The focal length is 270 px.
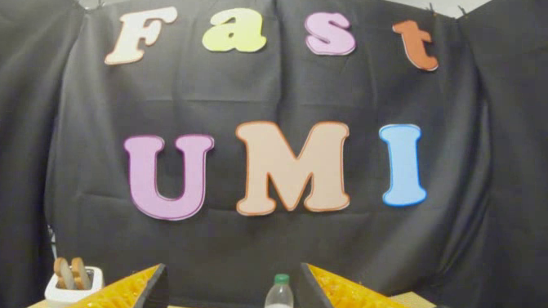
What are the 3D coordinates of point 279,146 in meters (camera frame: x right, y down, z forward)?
(0.018, -0.025, 0.796)

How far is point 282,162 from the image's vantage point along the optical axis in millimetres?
789

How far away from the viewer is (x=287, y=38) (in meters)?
0.857

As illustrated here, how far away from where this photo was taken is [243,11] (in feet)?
2.831

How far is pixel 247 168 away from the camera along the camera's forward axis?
77.8 cm

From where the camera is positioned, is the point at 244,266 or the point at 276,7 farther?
the point at 276,7

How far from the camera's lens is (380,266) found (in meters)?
0.757

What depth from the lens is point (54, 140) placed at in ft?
2.392

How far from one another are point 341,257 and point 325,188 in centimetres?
26.0

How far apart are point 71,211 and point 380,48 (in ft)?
4.255

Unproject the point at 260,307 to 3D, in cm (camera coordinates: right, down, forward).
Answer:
(-2.8, 55.4, 71.4)

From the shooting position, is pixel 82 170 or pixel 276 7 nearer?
pixel 82 170

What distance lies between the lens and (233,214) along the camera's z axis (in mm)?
756

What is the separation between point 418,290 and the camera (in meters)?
0.743

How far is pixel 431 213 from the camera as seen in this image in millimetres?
776

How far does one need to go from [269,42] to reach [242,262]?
0.825m

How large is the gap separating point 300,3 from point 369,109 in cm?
54.3

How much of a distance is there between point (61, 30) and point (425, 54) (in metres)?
1.502

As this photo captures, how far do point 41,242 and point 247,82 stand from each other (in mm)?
991

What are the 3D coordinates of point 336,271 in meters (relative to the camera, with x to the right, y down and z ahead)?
(0.207, 0.420, 0.755)

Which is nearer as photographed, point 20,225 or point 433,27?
point 20,225
